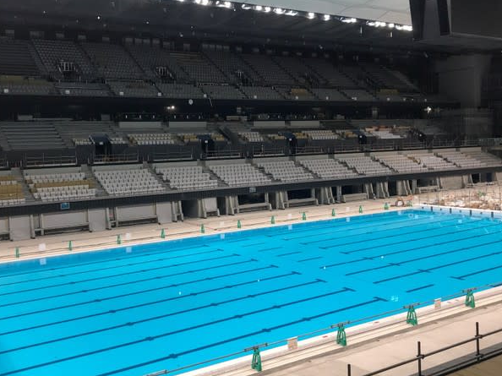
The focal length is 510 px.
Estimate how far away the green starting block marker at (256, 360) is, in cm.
689.8
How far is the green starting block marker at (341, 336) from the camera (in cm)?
765.6
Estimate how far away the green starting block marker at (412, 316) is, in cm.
850.8
